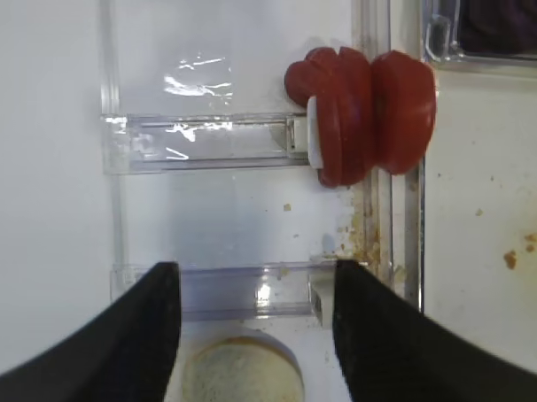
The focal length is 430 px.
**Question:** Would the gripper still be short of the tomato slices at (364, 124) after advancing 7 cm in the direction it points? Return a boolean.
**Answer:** true

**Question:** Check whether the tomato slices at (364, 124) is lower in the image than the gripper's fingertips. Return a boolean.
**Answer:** False.

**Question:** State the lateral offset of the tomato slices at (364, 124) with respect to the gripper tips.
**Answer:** Centering the tool tip on the tomato slices at (364, 124) calls for a sideways translation of 0.060 m to the right.

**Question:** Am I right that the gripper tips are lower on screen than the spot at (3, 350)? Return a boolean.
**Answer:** False.

